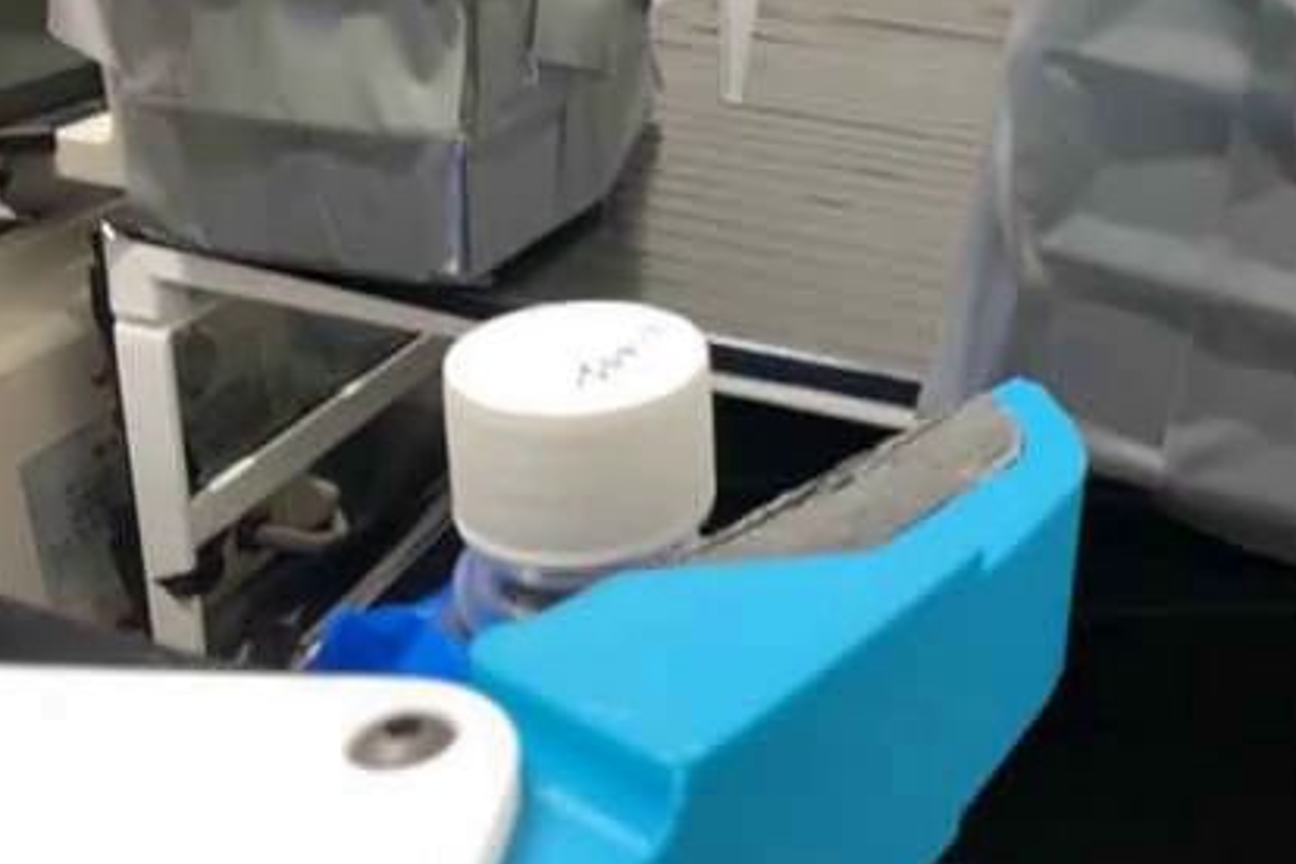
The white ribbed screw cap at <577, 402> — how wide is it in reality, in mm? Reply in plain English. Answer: It's about 37 mm across.
